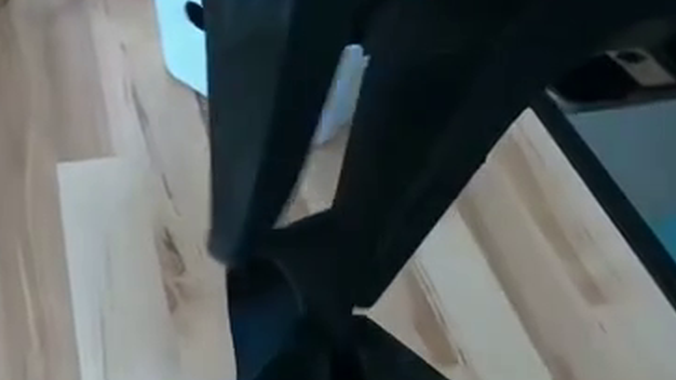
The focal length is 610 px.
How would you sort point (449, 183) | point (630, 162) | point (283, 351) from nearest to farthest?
point (283, 351) < point (449, 183) < point (630, 162)

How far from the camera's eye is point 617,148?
1869 millimetres

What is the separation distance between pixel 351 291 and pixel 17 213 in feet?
0.855

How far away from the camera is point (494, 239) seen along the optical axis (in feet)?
1.167

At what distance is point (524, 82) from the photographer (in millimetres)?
112

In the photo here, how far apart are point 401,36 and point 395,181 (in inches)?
1.48

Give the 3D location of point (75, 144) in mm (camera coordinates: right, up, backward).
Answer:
(-151, 26, -338)

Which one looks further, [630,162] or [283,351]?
[630,162]

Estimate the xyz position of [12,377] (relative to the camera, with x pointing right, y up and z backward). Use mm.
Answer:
(-144, -82, -247)

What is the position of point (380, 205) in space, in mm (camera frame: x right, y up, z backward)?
(7, -3, -108)

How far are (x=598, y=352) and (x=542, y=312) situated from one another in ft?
0.111

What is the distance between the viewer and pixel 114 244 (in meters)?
0.301

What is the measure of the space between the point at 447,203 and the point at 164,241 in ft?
0.754

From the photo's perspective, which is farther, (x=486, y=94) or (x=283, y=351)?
(x=486, y=94)

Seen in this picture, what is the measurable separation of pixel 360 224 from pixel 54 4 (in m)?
0.390

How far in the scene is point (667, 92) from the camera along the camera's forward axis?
0.526 feet

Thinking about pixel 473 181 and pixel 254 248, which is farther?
pixel 473 181

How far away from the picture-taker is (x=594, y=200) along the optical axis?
1.288 feet

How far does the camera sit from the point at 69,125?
346 millimetres

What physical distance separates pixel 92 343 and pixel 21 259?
0.060m

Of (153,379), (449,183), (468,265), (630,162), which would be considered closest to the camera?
(449,183)

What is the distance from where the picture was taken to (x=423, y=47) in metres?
0.123

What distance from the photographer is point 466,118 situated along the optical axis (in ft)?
0.352
